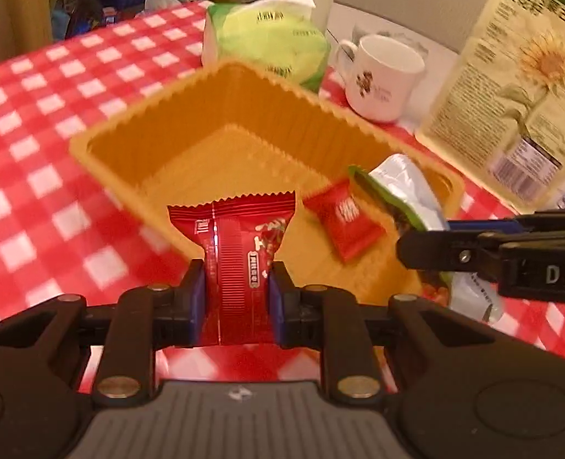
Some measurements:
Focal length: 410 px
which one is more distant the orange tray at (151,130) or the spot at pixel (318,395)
the orange tray at (151,130)
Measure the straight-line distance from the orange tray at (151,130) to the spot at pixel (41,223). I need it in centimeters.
12.9 cm
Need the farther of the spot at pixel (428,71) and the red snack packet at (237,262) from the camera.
the spot at pixel (428,71)
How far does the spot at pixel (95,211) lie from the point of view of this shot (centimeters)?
32.8 cm
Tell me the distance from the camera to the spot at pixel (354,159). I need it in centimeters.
38.5 cm
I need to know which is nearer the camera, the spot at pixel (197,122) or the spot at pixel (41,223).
the spot at pixel (41,223)
